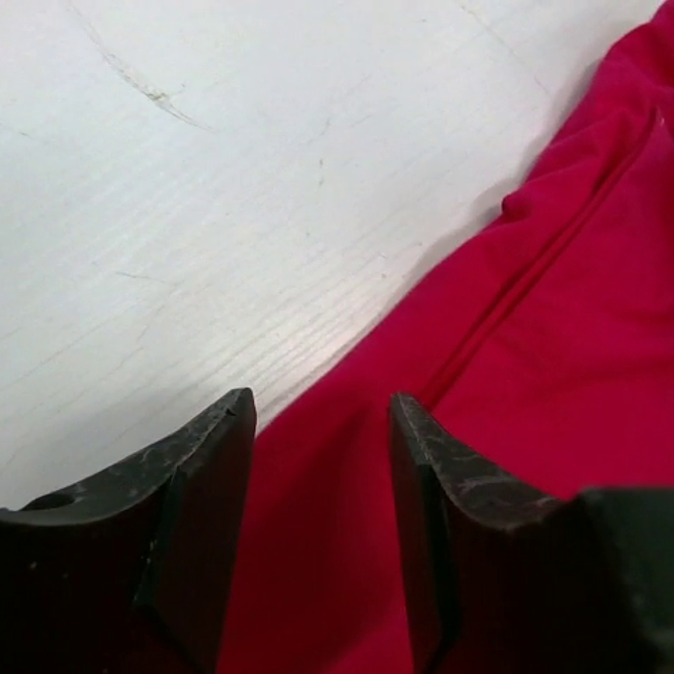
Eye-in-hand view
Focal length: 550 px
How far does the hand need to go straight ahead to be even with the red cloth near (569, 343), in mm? Around 36 mm.
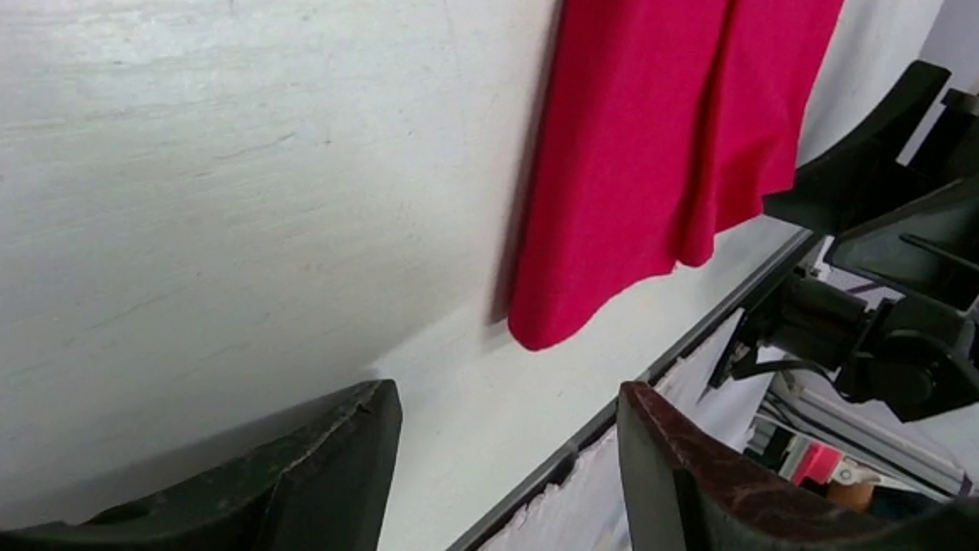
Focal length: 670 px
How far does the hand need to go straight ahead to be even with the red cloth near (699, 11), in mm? Around 95 mm.
